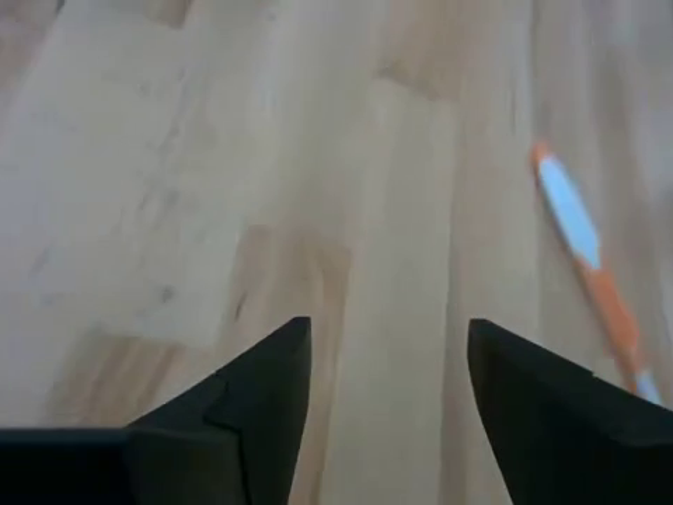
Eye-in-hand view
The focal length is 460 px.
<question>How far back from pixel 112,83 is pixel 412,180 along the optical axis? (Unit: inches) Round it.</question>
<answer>1 in</answer>
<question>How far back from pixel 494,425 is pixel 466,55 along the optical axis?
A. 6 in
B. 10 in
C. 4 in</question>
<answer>A</answer>
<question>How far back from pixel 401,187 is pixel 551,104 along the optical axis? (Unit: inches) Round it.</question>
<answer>2 in</answer>
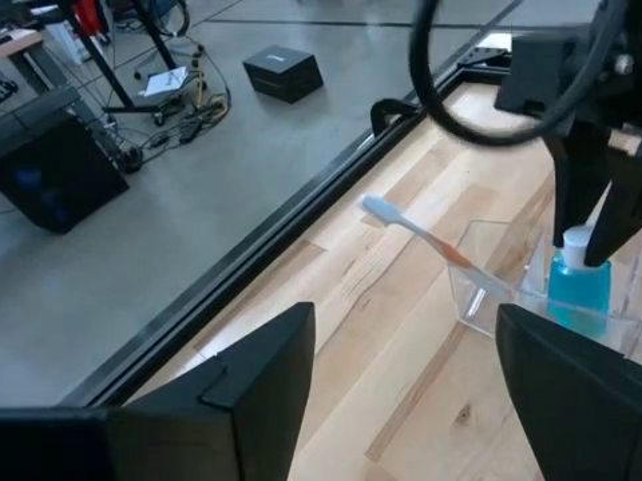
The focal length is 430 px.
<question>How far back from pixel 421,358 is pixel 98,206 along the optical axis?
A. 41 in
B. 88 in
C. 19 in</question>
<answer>B</answer>
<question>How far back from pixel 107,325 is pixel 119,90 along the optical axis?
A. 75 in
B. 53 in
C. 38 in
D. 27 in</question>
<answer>B</answer>
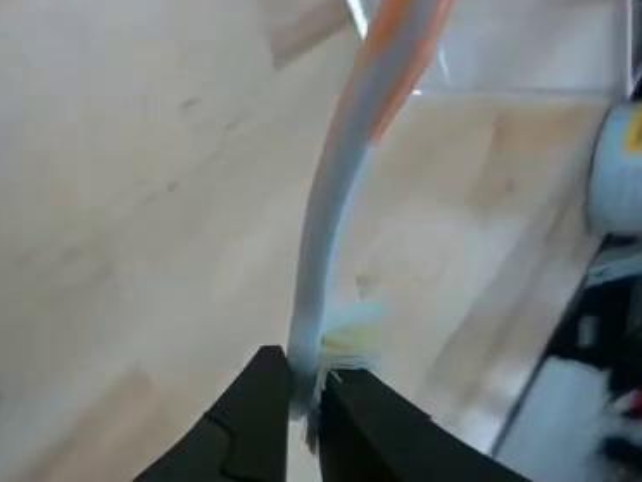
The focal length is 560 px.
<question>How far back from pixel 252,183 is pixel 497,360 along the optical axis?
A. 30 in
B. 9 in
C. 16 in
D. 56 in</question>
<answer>B</answer>
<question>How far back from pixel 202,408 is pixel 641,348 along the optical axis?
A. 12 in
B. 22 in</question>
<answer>B</answer>
